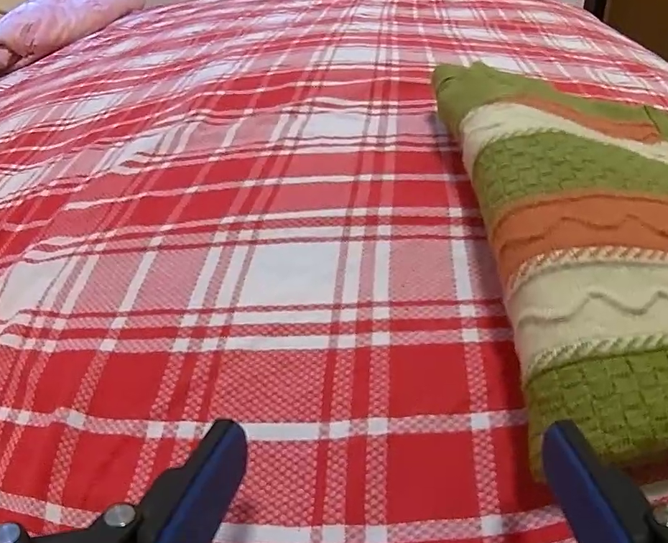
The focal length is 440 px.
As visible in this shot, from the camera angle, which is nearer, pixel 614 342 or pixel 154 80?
pixel 614 342

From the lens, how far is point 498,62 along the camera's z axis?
1.445ft

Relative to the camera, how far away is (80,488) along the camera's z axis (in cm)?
13.3

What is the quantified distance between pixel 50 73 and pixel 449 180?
844 mm

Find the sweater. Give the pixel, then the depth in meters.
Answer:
[642, 263], 0.140 meters

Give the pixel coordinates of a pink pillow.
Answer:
[53, 23]

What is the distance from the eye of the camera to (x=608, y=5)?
1.584 m

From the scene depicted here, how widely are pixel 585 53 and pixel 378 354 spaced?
58.2 cm

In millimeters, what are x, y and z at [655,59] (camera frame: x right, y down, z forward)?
(531, -384, 540)

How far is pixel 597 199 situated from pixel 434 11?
683 millimetres

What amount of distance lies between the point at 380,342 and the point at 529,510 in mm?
89

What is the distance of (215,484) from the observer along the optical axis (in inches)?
3.67

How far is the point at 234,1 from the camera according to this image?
94.0cm

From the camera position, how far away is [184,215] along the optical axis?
0.833 ft

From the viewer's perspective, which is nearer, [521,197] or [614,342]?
[614,342]

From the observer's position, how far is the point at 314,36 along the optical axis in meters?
0.529

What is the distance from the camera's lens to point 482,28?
0.581 metres

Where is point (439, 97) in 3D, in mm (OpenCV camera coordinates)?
(70, -122, 281)
